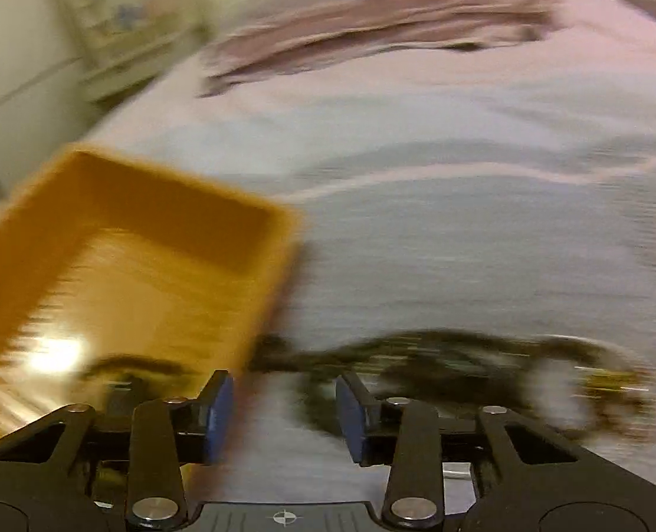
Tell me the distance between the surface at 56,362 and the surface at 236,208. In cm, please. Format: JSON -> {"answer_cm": 17.7}
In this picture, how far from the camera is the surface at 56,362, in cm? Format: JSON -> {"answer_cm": 26.0}
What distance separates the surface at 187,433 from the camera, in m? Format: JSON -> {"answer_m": 0.083}
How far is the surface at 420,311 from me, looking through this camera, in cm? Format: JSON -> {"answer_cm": 26.8}
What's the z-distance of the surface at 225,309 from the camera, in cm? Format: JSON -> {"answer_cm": 32.4}
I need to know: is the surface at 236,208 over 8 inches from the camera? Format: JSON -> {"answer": true}
